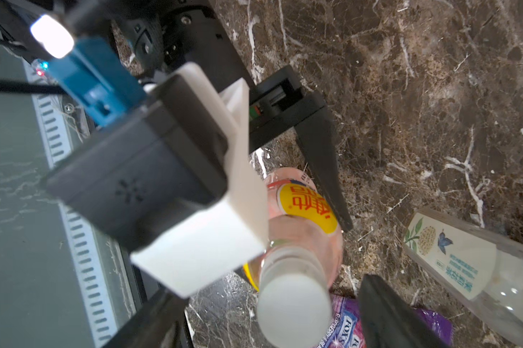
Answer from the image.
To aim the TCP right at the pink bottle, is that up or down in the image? Up.
